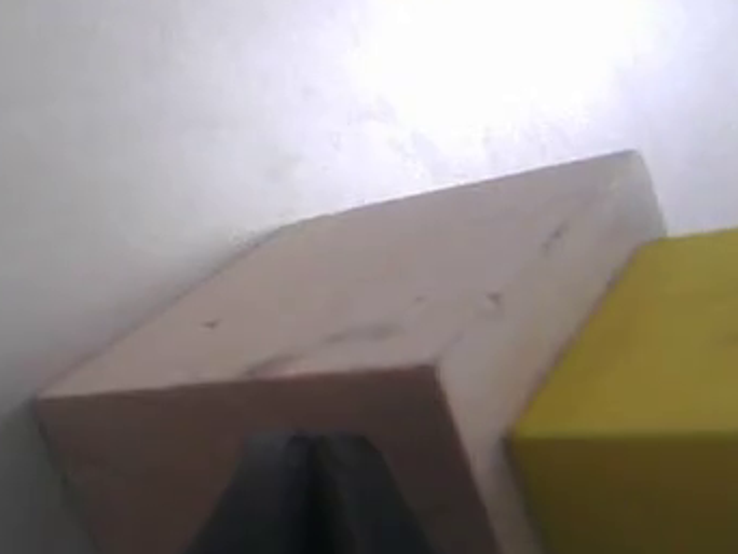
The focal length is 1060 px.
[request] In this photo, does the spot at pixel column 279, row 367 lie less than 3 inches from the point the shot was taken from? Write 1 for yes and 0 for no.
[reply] 0
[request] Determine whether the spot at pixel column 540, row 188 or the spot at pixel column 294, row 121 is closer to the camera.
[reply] The spot at pixel column 540, row 188
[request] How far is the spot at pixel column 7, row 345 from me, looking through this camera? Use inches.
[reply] 6.8 inches
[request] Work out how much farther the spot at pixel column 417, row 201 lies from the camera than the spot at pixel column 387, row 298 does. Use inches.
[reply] 2.3 inches
